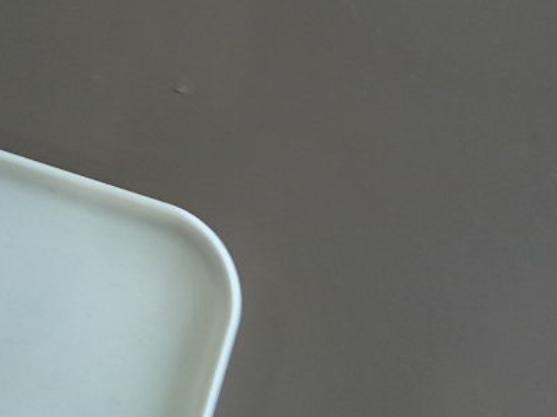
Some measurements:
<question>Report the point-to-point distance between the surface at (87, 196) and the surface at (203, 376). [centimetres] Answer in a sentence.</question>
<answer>Measured in 3D, the distance from the surface at (87, 196) to the surface at (203, 376) is 8.2 centimeters.</answer>
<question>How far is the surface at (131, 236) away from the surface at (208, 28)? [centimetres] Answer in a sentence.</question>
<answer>The Euclidean distance from the surface at (131, 236) to the surface at (208, 28) measures 8.3 centimeters.</answer>
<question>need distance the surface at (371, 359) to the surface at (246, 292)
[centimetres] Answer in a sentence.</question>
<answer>The distance from the surface at (371, 359) to the surface at (246, 292) is 5.2 centimeters.</answer>
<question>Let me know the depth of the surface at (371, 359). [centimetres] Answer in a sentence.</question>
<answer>From where the picture was taken, the surface at (371, 359) is about 23.5 centimeters away.</answer>
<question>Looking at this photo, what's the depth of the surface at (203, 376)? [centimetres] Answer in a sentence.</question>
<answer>The surface at (203, 376) appears at a camera distance of 23.9 centimeters.</answer>
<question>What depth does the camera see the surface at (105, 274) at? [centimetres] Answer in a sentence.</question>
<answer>The surface at (105, 274) lies at roughly 24.1 centimeters from the camera.</answer>
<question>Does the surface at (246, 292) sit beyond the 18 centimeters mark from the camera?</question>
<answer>Yes</answer>
